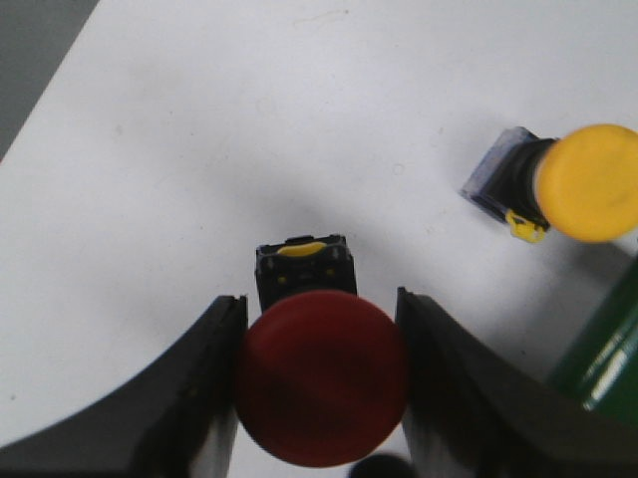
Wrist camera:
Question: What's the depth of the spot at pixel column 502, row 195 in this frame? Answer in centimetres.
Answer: 19.2 cm

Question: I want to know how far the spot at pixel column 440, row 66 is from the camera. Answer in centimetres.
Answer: 22.0 cm

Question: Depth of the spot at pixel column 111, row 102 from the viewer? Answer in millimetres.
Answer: 217 mm

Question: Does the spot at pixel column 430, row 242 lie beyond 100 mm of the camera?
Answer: Yes

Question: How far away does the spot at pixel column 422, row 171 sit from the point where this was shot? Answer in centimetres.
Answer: 22.5 cm

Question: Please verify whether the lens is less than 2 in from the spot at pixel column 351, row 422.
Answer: No

